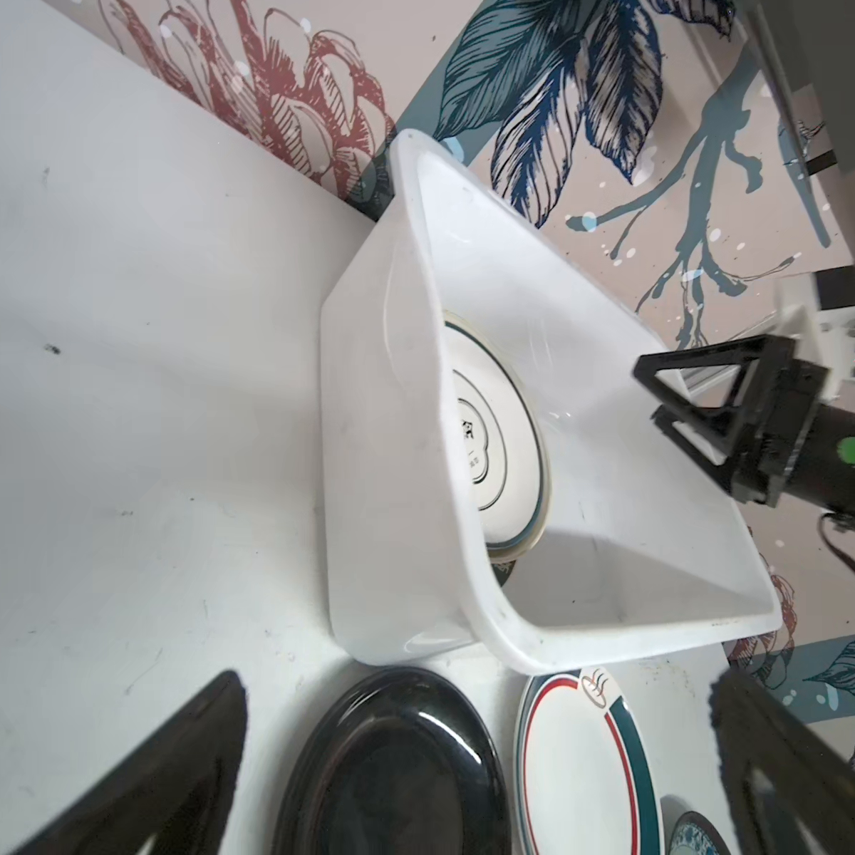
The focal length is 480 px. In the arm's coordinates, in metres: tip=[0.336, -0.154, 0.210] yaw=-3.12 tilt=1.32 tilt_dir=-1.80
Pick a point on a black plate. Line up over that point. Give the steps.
Black plate: at (388, 770)
Going straight down, the gripper lands at: (135, 802)
Gap right in the picture ≈ 0.118 m
Gap up in the picture ≈ 0.021 m
Picture right, in the arm's axes = (cos(yaw), sin(yaw)) = (cos(-3.12), sin(-3.12)) = (-1.000, -0.022)
Picture up, in the arm's axes = (-sin(yaw), cos(yaw)) = (0.022, -1.000)
Move = gap right · picture right + gap up · picture up = 0.118 · (-1.000, -0.022) + 0.021 · (0.022, -1.000) = (-0.118, -0.024) m
New position = tip + move = (0.336, -0.154) + (-0.118, -0.024) = (0.218, -0.178) m
Distance to move = √((-0.118)² + (-0.024)²) = 0.120 m
Lined up already (within 0.02 m)? 0.120 ≥ 0.02, so no
